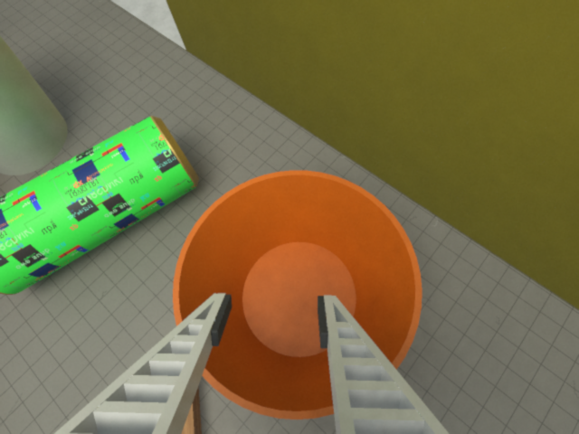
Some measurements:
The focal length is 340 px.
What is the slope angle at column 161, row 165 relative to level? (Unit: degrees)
46 deg

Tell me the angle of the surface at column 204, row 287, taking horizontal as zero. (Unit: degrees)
67 deg

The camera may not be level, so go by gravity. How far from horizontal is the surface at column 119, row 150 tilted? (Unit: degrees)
3 deg

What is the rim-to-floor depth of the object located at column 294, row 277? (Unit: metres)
0.049 m

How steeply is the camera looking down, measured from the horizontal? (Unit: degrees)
67 deg

